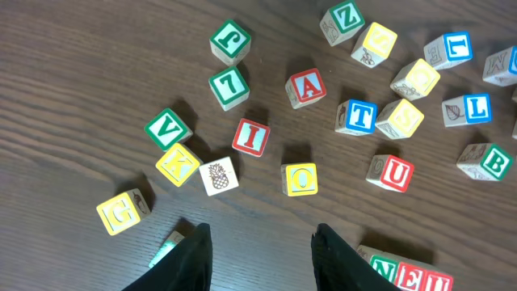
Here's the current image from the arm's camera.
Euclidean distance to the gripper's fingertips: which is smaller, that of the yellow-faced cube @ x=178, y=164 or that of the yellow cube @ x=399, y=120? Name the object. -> yellow-faced cube
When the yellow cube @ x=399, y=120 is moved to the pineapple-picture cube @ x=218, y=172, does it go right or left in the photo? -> left
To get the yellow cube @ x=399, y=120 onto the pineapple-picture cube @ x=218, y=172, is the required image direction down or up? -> down
